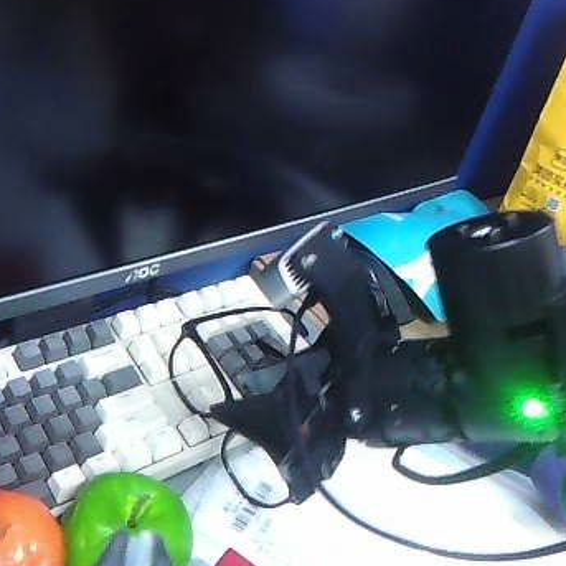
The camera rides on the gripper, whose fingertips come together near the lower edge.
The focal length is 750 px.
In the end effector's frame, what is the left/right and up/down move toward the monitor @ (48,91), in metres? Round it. Left: 0.07 meters; down: 0.03 meters
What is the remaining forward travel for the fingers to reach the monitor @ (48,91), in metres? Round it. About 0.27 meters
